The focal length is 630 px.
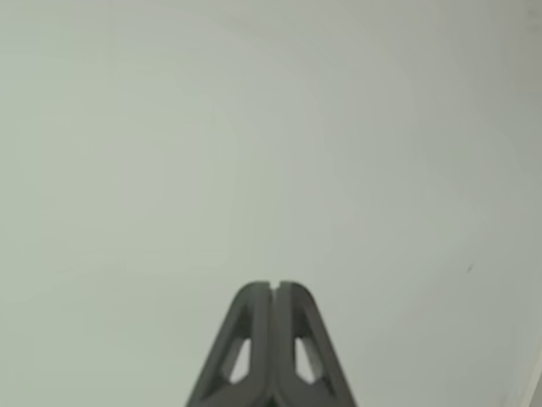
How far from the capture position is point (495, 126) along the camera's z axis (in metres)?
0.666

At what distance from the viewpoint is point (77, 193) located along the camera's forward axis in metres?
0.670

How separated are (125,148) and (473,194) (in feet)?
1.251

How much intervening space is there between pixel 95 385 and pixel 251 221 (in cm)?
30.2

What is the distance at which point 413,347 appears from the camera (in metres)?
0.778

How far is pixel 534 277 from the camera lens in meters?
0.746

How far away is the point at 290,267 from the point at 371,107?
0.202 metres

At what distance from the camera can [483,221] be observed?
2.329 ft

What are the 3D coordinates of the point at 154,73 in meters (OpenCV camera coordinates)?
(-0.114, -0.127, 0.626)

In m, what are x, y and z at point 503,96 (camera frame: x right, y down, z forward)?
(0.241, -0.111, 0.653)

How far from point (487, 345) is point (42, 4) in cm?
63.8

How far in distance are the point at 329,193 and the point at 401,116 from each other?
0.110 m

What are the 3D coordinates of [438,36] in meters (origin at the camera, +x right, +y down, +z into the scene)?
(0.164, -0.164, 0.625)

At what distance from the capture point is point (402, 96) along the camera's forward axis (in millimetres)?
647

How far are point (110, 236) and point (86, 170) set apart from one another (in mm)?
79

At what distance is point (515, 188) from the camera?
69.6 cm

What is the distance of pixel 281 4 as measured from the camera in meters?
0.607

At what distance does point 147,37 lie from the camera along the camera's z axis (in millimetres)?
611
